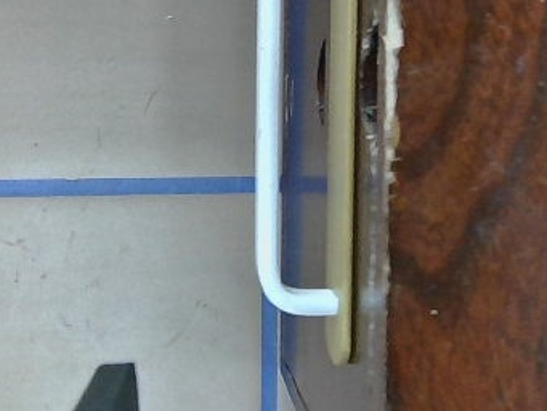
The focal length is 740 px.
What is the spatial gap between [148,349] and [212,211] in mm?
89

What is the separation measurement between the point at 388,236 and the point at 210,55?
0.23 metres

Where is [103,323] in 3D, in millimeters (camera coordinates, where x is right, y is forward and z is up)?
(-99, 442, -68)

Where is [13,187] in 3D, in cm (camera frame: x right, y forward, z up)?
(-14.6, 42.3, 1.1)

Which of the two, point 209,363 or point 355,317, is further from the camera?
point 209,363

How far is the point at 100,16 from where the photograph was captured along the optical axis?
0.41 meters

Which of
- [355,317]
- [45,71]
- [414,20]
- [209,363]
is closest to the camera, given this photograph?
[414,20]

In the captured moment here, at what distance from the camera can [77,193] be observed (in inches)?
16.87

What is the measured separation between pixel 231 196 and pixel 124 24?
4.60 inches

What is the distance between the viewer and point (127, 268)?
17.29 inches

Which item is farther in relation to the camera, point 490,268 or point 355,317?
point 355,317

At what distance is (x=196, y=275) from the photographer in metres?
0.45

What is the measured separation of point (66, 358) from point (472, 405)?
10.53 inches

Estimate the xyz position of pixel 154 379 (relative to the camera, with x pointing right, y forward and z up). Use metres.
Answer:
(-0.070, 0.451, -0.102)

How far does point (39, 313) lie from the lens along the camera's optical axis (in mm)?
436

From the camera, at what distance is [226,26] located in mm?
426

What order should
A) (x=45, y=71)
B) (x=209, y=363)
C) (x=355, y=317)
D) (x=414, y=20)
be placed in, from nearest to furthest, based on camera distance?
(x=414, y=20)
(x=355, y=317)
(x=45, y=71)
(x=209, y=363)

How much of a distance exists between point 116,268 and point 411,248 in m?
0.24

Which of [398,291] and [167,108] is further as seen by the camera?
[167,108]

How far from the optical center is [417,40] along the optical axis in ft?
0.75

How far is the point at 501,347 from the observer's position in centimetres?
24.9

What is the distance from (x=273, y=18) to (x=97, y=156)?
19.2 centimetres

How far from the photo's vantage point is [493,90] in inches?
9.22
